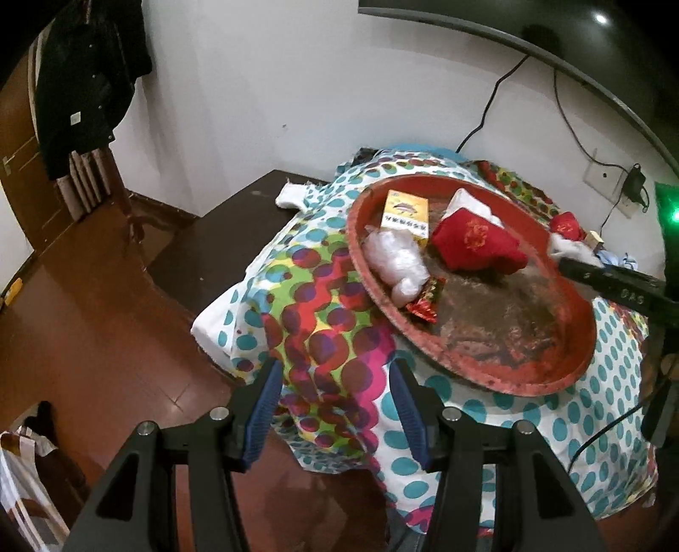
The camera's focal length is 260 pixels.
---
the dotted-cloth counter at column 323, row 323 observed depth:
8.5 inches
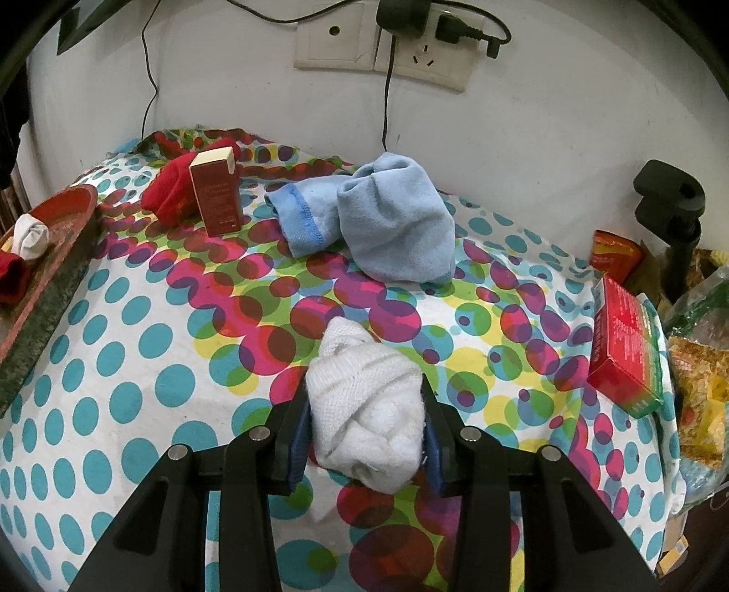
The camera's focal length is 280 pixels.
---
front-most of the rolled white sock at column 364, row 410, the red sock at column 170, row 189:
The rolled white sock
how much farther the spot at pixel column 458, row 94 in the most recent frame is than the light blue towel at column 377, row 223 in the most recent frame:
1.7 inches
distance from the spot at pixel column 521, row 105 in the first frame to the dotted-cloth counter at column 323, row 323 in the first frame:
21.2 inches
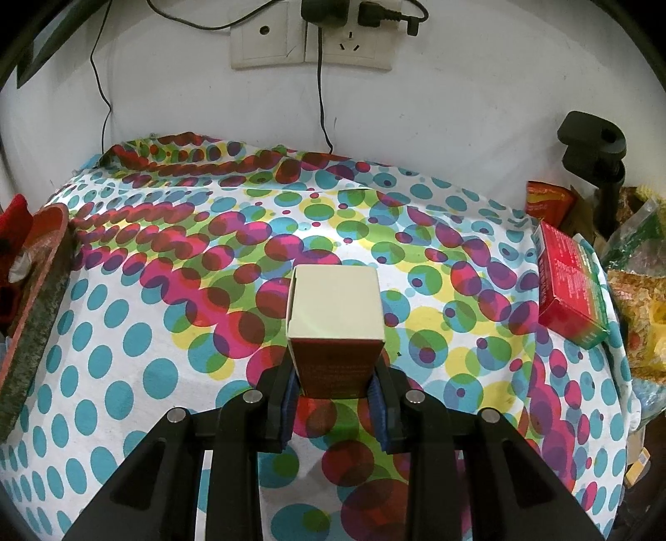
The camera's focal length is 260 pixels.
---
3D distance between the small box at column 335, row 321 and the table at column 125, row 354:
5.5 inches
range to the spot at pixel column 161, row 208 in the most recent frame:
8.2 inches
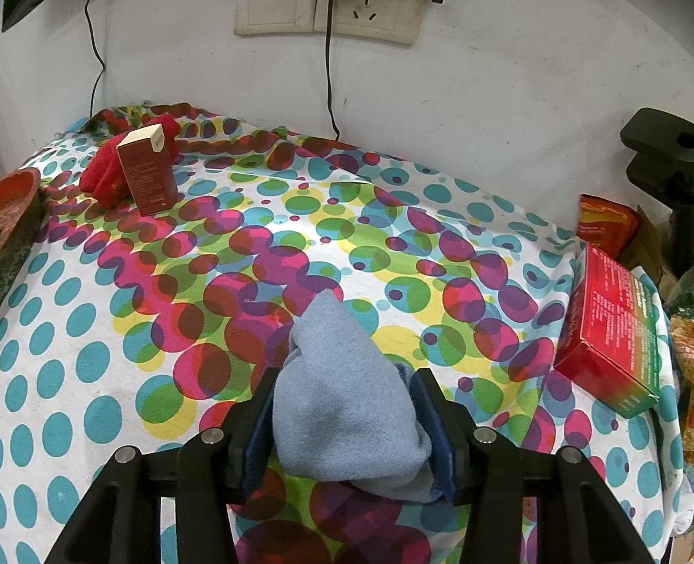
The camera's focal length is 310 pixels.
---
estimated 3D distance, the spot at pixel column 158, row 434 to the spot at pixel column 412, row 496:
4.1 inches
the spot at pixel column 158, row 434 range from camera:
4.0 inches
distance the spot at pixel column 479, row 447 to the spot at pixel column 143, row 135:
9.5 inches
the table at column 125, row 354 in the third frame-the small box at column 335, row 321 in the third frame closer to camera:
The small box
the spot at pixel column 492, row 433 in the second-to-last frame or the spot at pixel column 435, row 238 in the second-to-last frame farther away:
The spot at pixel column 435, row 238 in the second-to-last frame
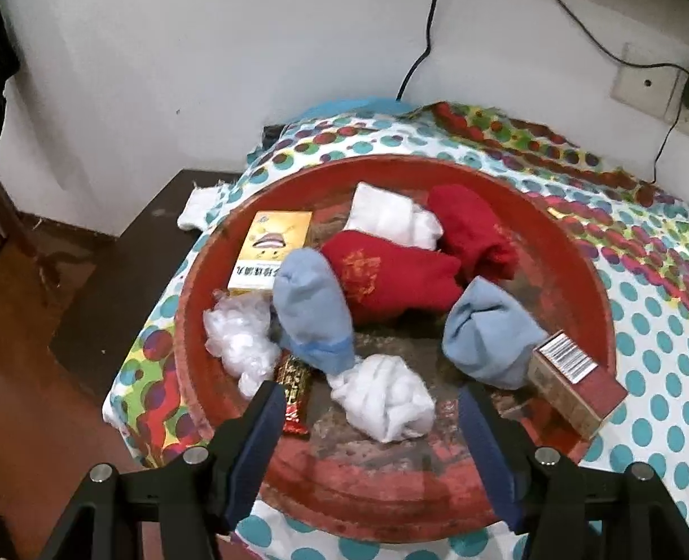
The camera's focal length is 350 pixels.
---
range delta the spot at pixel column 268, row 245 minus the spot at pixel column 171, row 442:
2.6 inches
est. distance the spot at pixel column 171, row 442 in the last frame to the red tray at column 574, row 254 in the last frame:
13.7 inches
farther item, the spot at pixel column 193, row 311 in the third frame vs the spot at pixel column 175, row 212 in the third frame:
The spot at pixel column 175, row 212 in the third frame
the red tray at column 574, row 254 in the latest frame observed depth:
9.7 inches
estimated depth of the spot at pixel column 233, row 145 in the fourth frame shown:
10.8 inches
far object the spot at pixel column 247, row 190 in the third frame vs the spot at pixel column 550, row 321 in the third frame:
The spot at pixel column 247, row 190 in the third frame
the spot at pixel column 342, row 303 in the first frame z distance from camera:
9.1 inches
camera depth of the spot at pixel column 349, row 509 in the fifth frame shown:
6.6 inches
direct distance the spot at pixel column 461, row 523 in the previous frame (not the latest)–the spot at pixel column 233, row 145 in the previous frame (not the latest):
13.3 inches
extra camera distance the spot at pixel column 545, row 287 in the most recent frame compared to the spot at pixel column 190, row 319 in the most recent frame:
1.4 inches
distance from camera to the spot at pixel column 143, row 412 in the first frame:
26.3 inches
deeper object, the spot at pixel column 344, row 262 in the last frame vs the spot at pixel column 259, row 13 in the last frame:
The spot at pixel column 259, row 13 in the last frame
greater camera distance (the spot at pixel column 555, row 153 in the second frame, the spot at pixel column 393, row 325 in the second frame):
The spot at pixel column 555, row 153 in the second frame
